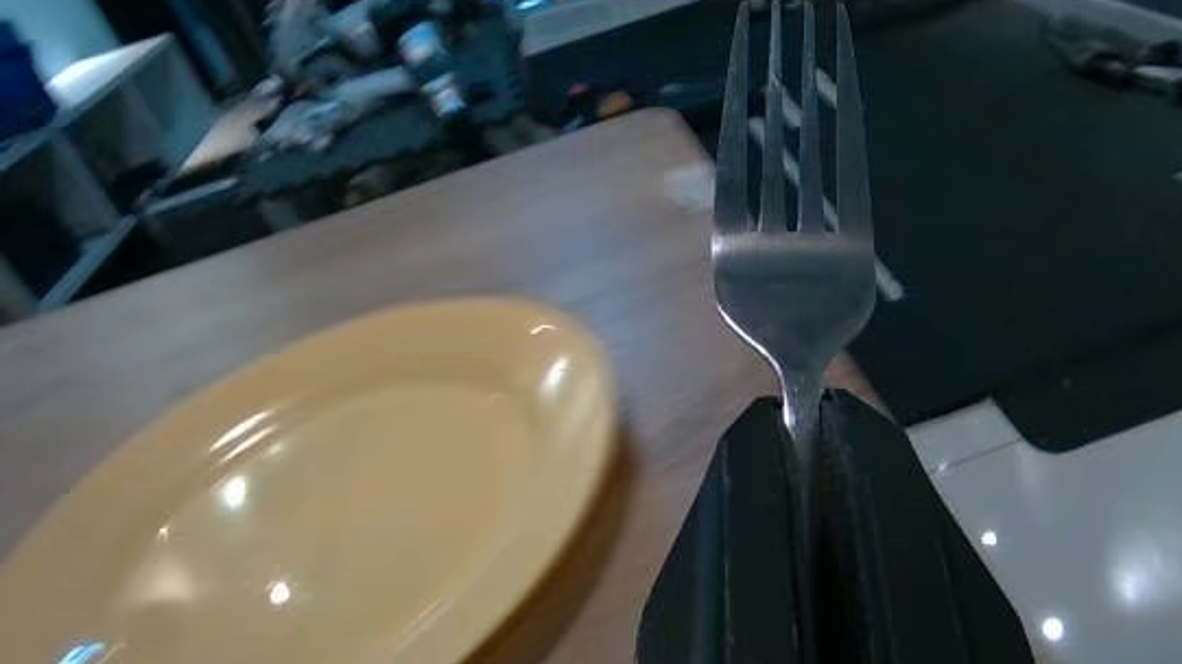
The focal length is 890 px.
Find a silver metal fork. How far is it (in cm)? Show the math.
Position in the image: (794, 291)
Edge pixels: (713, 242), (870, 242)
Apparent span = 870 − 713 = 157 px
True span ≈ 2.2 cm
Depth = focal length × true span / apparent span = 890 × 2.2 / 157 = 12.5 cm
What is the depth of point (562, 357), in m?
0.274
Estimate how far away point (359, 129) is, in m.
1.489
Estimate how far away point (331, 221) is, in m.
0.481
